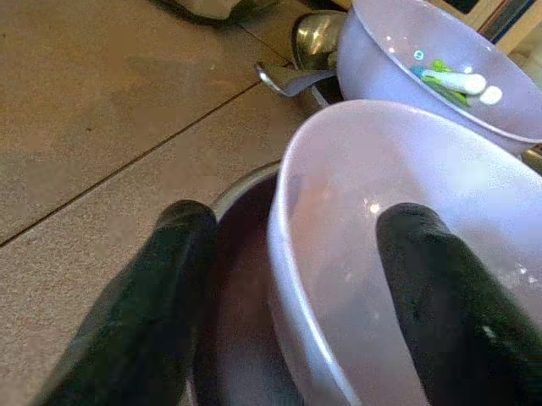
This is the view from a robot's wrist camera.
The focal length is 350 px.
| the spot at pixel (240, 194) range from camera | 107 millimetres |
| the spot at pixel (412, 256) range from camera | 81 millimetres |
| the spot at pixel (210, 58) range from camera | 224 millimetres |
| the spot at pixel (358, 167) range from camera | 142 millimetres |
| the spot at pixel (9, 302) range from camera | 110 millimetres |
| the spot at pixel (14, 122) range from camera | 147 millimetres |
